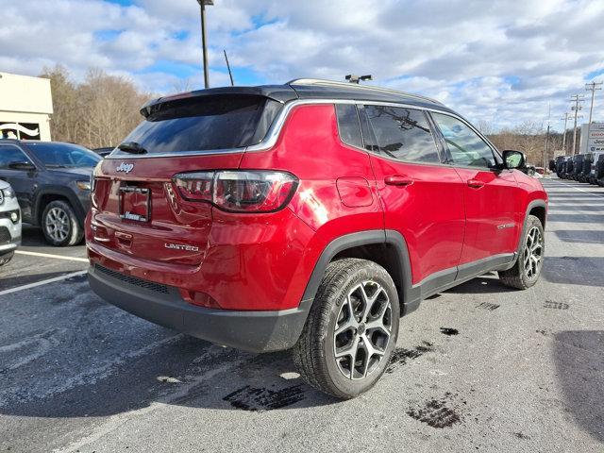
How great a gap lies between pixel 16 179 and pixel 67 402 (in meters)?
5.84

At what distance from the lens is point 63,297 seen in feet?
15.0

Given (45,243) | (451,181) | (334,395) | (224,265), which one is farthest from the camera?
(45,243)

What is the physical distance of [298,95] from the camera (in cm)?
261

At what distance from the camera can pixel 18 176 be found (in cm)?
725

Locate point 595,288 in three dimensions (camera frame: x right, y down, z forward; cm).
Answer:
(324, 68, 502)

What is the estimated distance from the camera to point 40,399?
8.93 ft

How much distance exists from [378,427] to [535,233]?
3393mm

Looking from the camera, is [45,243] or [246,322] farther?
[45,243]

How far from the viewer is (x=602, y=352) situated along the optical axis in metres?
3.38

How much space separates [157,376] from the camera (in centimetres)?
303

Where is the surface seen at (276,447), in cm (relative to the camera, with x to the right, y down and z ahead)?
(-13, 111, 229)

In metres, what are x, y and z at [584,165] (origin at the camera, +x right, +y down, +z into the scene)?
(19.14, -4.12, 30.72)

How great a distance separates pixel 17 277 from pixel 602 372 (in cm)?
584

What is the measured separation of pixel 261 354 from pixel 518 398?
173cm

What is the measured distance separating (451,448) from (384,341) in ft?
2.53

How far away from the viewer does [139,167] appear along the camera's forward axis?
8.80ft

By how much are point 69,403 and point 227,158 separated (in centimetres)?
176

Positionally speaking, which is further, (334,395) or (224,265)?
(334,395)

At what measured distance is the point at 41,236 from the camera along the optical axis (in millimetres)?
8039

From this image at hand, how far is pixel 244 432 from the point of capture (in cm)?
241

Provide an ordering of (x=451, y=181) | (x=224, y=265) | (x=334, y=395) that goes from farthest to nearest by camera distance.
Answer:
(x=451, y=181)
(x=334, y=395)
(x=224, y=265)

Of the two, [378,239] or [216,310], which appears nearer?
[216,310]
